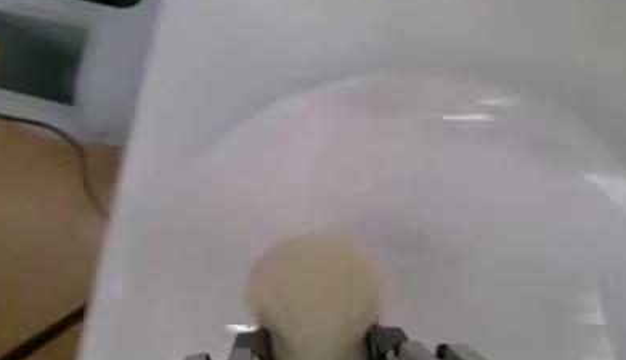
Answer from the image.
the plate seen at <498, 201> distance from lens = 11 inches
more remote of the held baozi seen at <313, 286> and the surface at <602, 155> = the surface at <602, 155>
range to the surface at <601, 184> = 11 inches
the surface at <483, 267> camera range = 11 inches
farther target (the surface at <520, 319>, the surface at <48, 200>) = the surface at <48, 200>
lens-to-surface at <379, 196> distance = 12 inches
